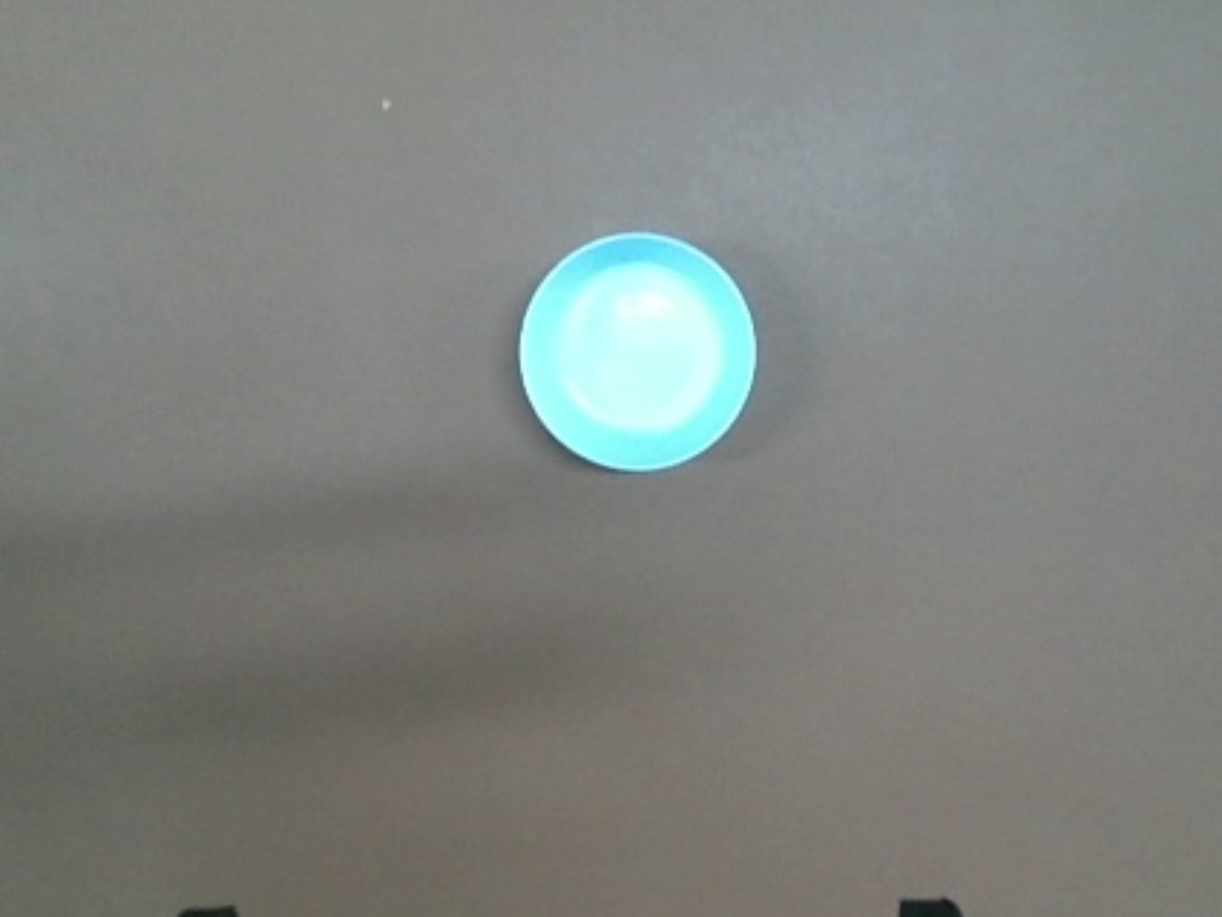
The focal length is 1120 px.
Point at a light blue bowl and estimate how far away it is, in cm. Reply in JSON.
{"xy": [634, 352], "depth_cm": 59.5}
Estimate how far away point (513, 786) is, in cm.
65.6
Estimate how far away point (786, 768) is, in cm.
65.2
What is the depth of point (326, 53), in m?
0.582
